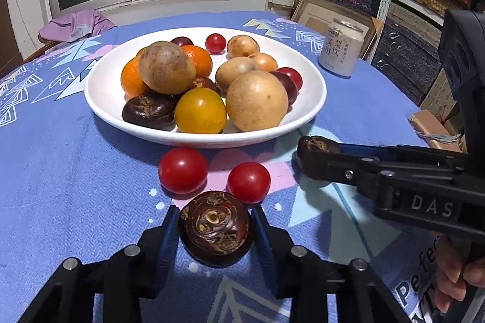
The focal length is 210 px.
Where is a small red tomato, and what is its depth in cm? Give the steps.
Position in the image: (182, 169)
Endpoints: (158, 171), (207, 171)
Span in the image = 207 - 158 = 49 px
Physical span ~ 3.0 cm
Depth = focal length * physical span / span in the image = 210 * 3.0 / 49 = 12.9 cm
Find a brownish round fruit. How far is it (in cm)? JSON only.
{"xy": [165, 67], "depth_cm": 13.2}
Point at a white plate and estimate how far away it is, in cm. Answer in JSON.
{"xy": [104, 95], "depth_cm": 18.0}
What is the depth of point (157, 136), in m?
0.124
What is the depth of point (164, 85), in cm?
14.1
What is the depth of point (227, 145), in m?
0.134
